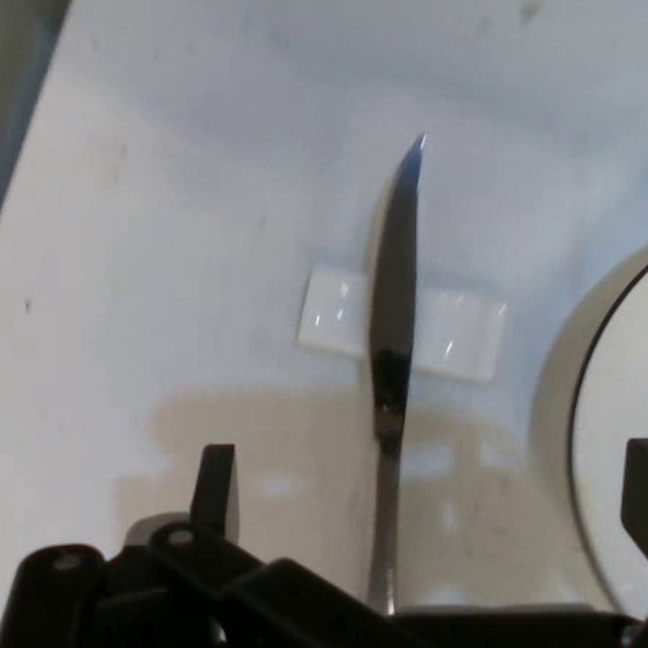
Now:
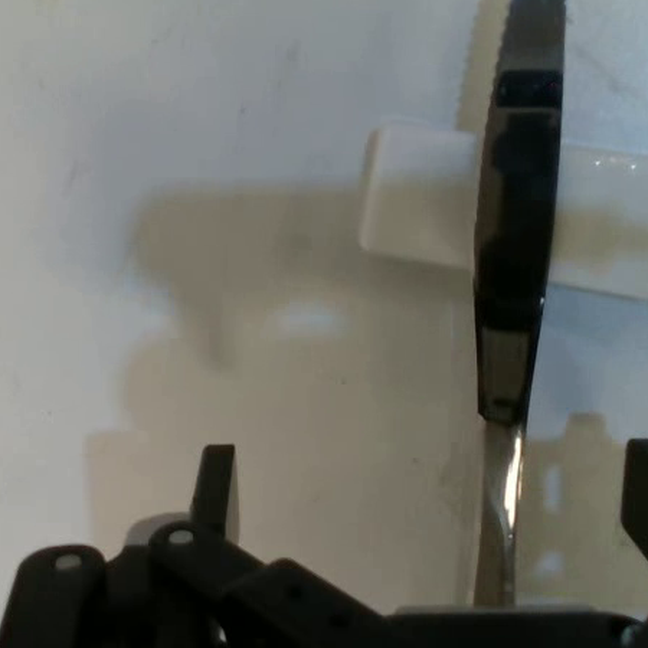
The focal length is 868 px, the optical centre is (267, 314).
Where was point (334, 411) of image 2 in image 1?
[278, 454]
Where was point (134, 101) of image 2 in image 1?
[160, 245]
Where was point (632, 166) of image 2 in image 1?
[461, 299]
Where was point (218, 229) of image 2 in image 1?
[208, 329]
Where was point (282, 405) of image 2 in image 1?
[243, 449]
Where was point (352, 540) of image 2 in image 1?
[285, 547]
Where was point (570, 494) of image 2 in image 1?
[431, 515]
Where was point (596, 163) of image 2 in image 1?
[439, 297]
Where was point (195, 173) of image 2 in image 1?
[196, 292]
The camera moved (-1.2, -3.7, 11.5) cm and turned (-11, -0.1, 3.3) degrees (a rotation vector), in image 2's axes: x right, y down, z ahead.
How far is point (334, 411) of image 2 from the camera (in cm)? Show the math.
In image 1: (278, 454)
Lens distortion: small
With the camera's turn undone = (278, 454) rotated by (11, 0.1, -3.3) degrees = (283, 285)
Shift in y = 285 − 411 = -126 px
Pixels from centre = 285 − 314 = -29 px
Depth = (focal length × move down − pixels from centre × move ahead) / shift = (868 × (-3.7) − (-29) × 11.5) / (-126) = (-3211.6 − (-333.5)) / (-126) = -2878.1 / (-126) = 22.8 cm
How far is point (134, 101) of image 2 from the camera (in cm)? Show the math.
In image 1: (160, 245)
Lens distortion: small
With the camera's turn undone = (160, 245) rotated by (11, 0.1, -3.3) degrees = (149, 79)
Shift in y = 79 − 101 = -22 px
Pixels from centre = 79 − 314 = -235 px
Depth = (focal length × move down − pixels from centre × move ahead) / shift = (868 × (-3.7) − (-235) × 11.5) / (-22) = (-3211.6 − (-2702.5)) / (-22) = -509.1 / (-22) = 23.1 cm
